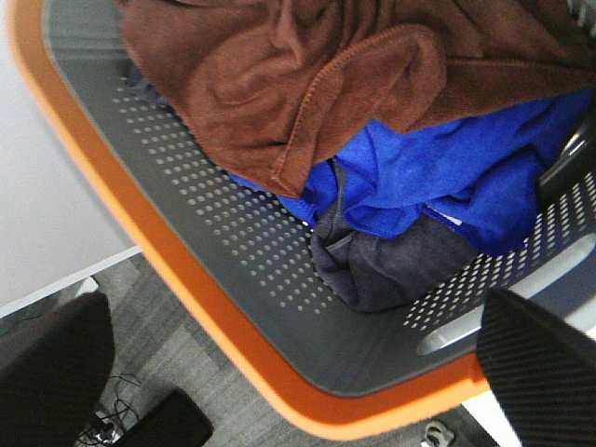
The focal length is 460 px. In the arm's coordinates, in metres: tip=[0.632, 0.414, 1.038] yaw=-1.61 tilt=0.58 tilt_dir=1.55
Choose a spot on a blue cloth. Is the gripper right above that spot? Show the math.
Blue cloth: pixel (447, 178)
Spot straight below the gripper: (481, 151)
Offset right in the picture ~ -0.016 m
Offset up in the picture ~ -0.020 m
Picture right, in the arm's axes = (cos(yaw), sin(yaw)) = (cos(-1.61), sin(-1.61)) = (-0.039, -0.999)
Picture up, in the arm's axes = (-sin(yaw), cos(yaw)) = (0.999, -0.039)
Move = offset right * picture right + offset up * picture up = -0.016 * (-0.039, -0.999) + (-0.020) * (0.999, -0.039) = (-0.019, 0.017) m
Goal = tip + move = (0.632, 0.414) + (-0.019, 0.017) = (0.613, 0.431) m
Length of the move = sqrt((-0.019)**2 + 0.017**2) = 0.025 m
Lined up (within 0.02 m)? 0.025 >= 0.02, so no
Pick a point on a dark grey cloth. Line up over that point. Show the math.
Dark grey cloth: pixel (391, 265)
Spot straight below the gripper: (481, 151)
Offset right in the picture ~ -0.048 m
Offset up in the picture ~ -0.097 m
Picture right, in the arm's axes = (cos(yaw), sin(yaw)) = (cos(-1.61), sin(-1.61)) = (-0.039, -0.999)
Picture up, in the arm's axes = (-sin(yaw), cos(yaw)) = (0.999, -0.039)
Move = offset right * picture right + offset up * picture up = -0.048 * (-0.039, -0.999) + (-0.097) * (0.999, -0.039) = (-0.095, 0.052) m
Goal = tip + move = (0.632, 0.414) + (-0.095, 0.052) = (0.537, 0.466) m
Length of the move = sqrt((-0.095)**2 + 0.052**2) = 0.108 m
Lined up before moving (within 0.02 m)? 0.108 >= 0.02, so no
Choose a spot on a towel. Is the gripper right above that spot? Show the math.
Towel: pixel (280, 84)
Spot straight below the gripper: (481, 151)
Offset right in the picture ~ -0.145 m
Offset up in the picture ~ 0.030 m
Picture right, in the arm's axes = (cos(yaw), sin(yaw)) = (cos(-1.61), sin(-1.61)) = (-0.039, -0.999)
Picture up, in the arm's axes = (-sin(yaw), cos(yaw)) = (0.999, -0.039)
Move = offset right * picture right + offset up * picture up = -0.145 * (-0.039, -0.999) + 0.030 * (0.999, -0.039) = (0.036, 0.144) m
Goal = tip + move = (0.632, 0.414) + (0.036, 0.144) = (0.668, 0.558) m
Length of the move = sqrt(0.036**2 + 0.144**2) = 0.148 m
Lined up (within 0.02 m)? 0.148 >= 0.02, so no
